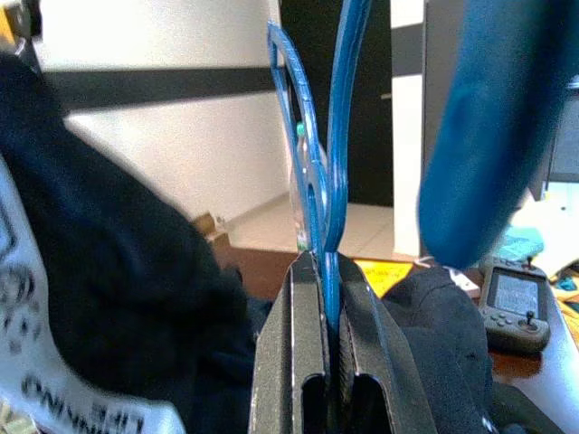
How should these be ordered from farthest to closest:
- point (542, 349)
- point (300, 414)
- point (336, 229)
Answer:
point (542, 349) → point (336, 229) → point (300, 414)

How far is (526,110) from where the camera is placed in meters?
0.07

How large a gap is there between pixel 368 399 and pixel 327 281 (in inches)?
1.03

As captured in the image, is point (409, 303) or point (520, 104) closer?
point (520, 104)

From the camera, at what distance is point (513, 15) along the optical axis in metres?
0.06

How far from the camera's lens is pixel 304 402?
0.212ft

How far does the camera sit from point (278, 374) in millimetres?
66

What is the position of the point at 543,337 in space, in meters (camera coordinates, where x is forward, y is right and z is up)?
(0.443, 0.312, -0.161)

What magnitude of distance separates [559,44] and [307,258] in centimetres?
6.6

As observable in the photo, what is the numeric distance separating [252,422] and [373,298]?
0.119 feet

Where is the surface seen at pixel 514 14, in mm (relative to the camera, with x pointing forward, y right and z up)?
(62, 38, 33)

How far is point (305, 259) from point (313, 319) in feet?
0.07

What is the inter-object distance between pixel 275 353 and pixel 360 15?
6.7cm

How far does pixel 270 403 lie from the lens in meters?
0.06

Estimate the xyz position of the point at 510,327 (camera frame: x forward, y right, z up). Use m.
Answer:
(0.461, 0.283, -0.155)

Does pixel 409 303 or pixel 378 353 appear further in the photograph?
pixel 409 303

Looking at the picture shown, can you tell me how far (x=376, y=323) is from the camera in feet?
0.25

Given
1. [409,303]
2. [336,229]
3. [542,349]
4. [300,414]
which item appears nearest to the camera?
[300,414]

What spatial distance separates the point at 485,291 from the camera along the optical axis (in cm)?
54.0

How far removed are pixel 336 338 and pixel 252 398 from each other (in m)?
0.02

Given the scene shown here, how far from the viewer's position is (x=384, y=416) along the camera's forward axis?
0.06 m

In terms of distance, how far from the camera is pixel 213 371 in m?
0.24

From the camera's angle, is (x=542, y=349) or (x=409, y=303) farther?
(x=542, y=349)
